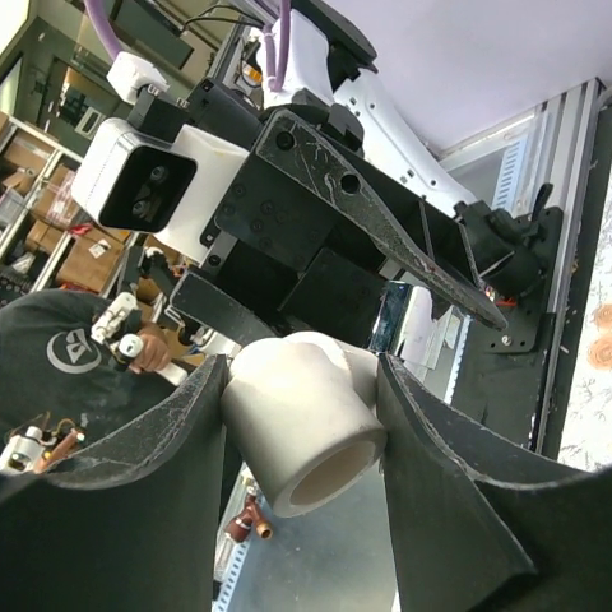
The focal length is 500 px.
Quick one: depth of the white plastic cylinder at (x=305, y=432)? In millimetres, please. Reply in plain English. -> Looking through the camera, the white plastic cylinder at (x=305, y=432) is about 112 mm away.
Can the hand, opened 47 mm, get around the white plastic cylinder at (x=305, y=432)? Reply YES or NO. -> YES.
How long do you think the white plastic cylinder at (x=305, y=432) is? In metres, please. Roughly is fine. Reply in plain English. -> The object referred to as the white plastic cylinder at (x=305, y=432) is roughly 0.04 m long.
